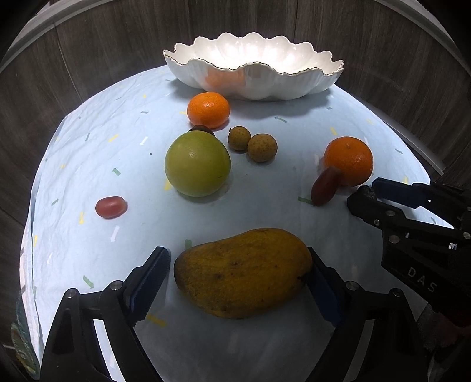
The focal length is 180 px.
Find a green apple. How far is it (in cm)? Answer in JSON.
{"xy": [197, 159], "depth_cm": 11.0}
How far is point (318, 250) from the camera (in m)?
0.115
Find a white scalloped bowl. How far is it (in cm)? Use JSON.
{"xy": [252, 66], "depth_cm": 13.5}
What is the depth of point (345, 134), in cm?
18.1
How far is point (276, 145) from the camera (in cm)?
15.0
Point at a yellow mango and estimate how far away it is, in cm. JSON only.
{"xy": [244, 275], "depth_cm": 8.0}
